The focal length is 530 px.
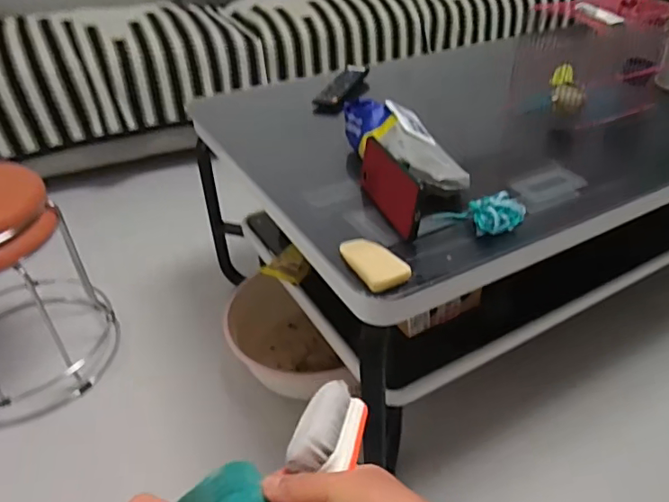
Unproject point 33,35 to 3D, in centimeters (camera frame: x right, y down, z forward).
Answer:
(-81.0, -58.2, 148.8)

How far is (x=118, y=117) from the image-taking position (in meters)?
1.52

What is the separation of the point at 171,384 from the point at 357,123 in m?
0.67

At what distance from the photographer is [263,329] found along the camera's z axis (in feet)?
3.66

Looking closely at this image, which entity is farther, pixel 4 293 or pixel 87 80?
pixel 87 80

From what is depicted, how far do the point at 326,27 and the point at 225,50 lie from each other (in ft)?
1.13

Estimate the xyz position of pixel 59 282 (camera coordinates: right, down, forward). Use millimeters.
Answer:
(-577, 65, 1158)

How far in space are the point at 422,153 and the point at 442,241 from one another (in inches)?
4.75

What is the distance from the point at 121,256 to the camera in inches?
51.76

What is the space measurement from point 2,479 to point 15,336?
0.907 ft

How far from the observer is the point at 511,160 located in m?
1.05

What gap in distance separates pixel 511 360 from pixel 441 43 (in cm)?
114.0

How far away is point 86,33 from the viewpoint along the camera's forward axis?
1.50 meters

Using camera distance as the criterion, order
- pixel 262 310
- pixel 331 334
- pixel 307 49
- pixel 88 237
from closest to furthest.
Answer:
pixel 331 334 < pixel 262 310 < pixel 88 237 < pixel 307 49

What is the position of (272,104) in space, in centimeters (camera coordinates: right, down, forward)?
(-11.2, -26.8, 98.7)

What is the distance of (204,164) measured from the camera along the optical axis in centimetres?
110.4

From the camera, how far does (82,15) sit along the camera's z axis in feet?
5.32

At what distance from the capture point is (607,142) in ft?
3.55

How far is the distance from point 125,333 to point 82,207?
1.367 ft

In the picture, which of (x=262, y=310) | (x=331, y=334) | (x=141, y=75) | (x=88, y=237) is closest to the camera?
(x=331, y=334)

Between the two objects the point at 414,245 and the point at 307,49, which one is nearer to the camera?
the point at 414,245

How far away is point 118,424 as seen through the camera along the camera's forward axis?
1041 mm

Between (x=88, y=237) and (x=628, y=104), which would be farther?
(x=88, y=237)
